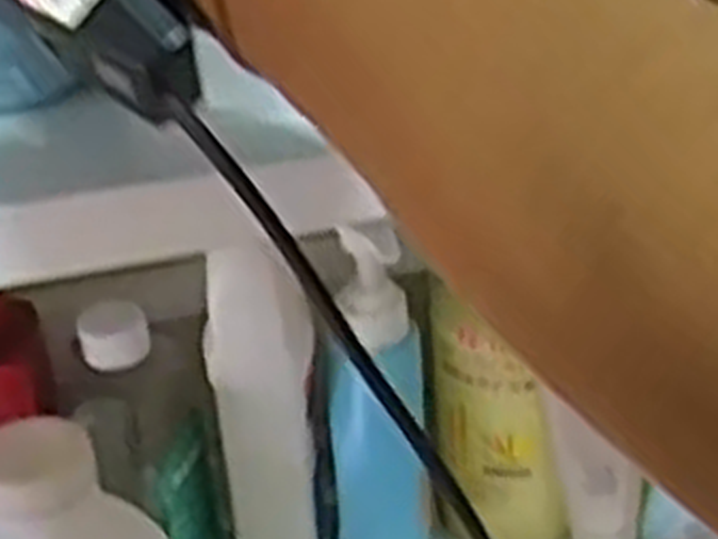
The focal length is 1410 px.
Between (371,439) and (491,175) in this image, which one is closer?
(491,175)

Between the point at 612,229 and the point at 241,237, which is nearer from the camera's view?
the point at 612,229

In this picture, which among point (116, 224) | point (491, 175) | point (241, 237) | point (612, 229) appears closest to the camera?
point (612, 229)

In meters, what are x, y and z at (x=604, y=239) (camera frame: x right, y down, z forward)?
(0.045, -0.006, 0.256)

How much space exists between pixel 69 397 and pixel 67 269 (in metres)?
0.263

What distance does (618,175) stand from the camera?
260 mm

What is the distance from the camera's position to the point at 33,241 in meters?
0.437

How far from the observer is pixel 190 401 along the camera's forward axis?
683 mm

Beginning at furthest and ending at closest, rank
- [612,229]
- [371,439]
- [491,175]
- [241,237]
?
[371,439] → [241,237] → [491,175] → [612,229]

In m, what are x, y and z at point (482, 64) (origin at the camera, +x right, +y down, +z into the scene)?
(0.025, -0.041, 0.287)

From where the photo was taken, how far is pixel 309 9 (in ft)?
1.029

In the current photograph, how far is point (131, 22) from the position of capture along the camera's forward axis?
36.7cm

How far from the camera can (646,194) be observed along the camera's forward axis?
0.254 meters

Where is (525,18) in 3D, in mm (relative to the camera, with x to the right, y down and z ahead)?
(34, -51, 289)

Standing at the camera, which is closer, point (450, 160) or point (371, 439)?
point (450, 160)

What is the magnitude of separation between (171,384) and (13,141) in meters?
0.231

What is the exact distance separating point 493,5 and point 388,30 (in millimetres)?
23

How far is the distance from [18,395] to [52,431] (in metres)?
0.046

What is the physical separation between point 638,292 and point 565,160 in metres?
0.034

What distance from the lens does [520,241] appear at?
277 mm

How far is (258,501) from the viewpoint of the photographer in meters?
0.709

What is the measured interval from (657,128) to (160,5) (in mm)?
153

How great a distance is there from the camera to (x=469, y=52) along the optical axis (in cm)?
29.0
